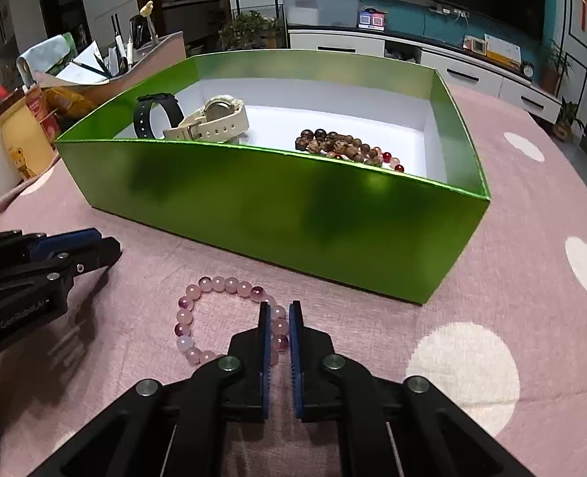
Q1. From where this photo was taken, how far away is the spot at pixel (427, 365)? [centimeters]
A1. 11.0 cm

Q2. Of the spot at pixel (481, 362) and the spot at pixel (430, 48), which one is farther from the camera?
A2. the spot at pixel (430, 48)

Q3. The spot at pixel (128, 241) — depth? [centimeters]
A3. 16.9 cm

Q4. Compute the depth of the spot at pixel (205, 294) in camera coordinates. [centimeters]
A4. 14.0 cm

